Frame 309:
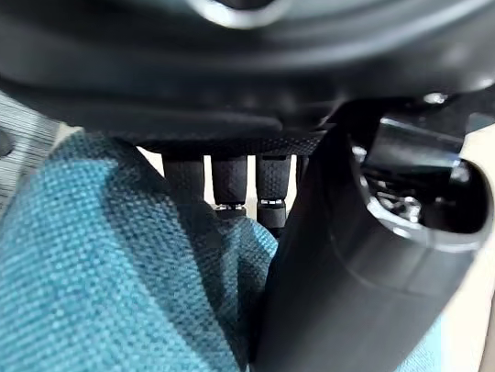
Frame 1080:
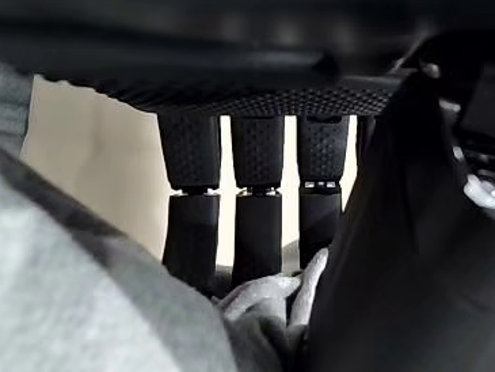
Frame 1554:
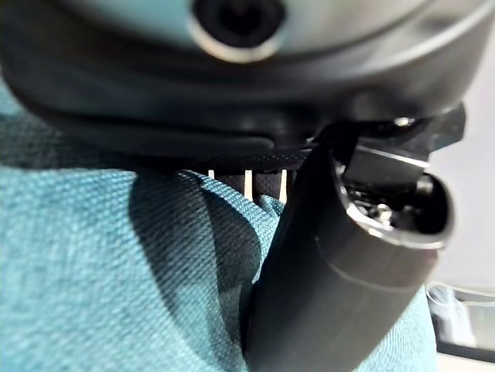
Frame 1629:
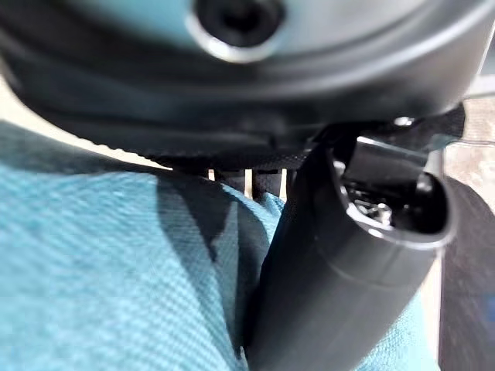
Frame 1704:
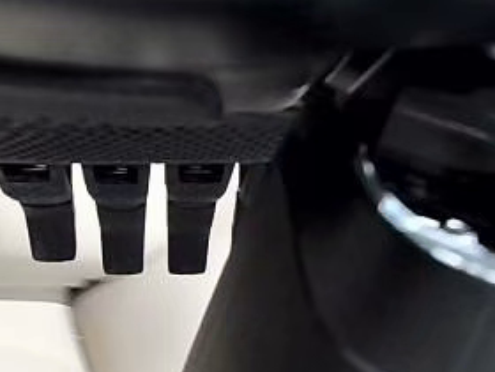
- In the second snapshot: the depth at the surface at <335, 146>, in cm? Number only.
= 13.6
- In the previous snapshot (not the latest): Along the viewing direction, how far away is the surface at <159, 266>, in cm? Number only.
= 6.1
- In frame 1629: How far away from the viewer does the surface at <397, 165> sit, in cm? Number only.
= 6.2
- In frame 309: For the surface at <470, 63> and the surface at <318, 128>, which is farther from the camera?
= surface at <318, 128>
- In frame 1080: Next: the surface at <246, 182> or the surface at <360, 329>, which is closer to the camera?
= surface at <360, 329>
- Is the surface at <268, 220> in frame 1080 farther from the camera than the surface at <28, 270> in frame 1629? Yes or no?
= Yes.
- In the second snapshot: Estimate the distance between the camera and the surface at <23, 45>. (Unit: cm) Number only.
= 6.6
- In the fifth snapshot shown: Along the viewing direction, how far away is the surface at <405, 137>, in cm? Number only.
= 6.9
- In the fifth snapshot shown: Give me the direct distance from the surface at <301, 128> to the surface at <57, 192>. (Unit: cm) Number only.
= 7.6
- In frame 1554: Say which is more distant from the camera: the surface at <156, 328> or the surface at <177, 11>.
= surface at <156, 328>
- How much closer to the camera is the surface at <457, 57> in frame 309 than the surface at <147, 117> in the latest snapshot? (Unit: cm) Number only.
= 2.0
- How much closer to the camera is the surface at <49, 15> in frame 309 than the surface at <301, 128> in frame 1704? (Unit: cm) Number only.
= 2.7
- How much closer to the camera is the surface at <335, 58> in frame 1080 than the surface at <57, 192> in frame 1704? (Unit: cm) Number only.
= 6.2
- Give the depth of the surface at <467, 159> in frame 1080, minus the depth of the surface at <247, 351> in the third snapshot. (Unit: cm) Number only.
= -2.1
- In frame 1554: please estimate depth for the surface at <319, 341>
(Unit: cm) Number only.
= 6.8
